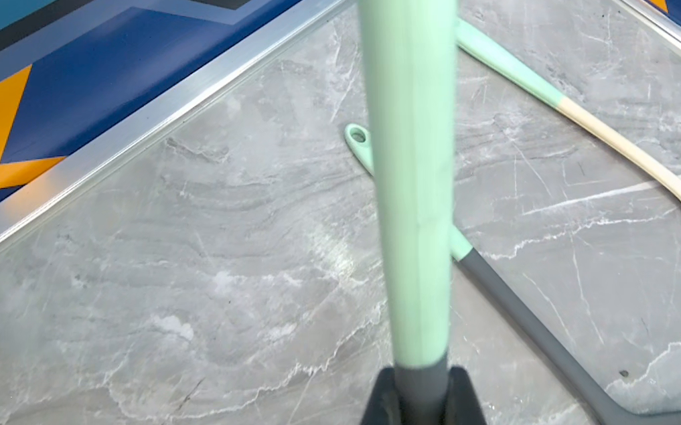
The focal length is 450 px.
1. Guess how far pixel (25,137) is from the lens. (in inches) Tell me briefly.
12.4 inches or so.
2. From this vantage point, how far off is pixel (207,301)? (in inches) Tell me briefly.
About 11.1 inches.
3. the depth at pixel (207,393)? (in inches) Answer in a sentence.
I'd estimate 10.5 inches.
